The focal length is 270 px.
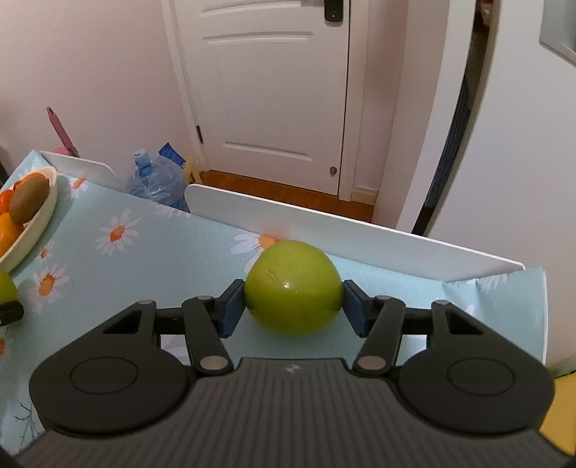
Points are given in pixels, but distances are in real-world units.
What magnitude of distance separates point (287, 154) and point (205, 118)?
472 millimetres

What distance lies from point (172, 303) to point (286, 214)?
10.5 centimetres

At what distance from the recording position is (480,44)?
118 mm

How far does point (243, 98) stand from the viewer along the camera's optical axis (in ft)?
3.606

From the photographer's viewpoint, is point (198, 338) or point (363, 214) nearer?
point (198, 338)

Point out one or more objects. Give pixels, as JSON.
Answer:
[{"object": "large water bottle", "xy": [158, 184]}]

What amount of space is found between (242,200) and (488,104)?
0.194 meters

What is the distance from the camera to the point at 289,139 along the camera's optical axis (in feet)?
3.894

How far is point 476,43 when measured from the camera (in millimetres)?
118

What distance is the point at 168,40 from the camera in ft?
3.093

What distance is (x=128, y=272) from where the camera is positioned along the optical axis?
0.627ft

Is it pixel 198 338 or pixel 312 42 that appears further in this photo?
pixel 312 42

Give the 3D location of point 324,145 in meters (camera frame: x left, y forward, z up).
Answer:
(-0.146, 1.144, 0.341)

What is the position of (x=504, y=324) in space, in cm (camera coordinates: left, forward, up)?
(-13.4, 12.0, -6.3)

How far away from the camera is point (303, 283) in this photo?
11.9 cm

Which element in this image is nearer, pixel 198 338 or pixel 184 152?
pixel 198 338

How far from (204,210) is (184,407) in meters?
0.190

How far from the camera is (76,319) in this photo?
0.525 feet
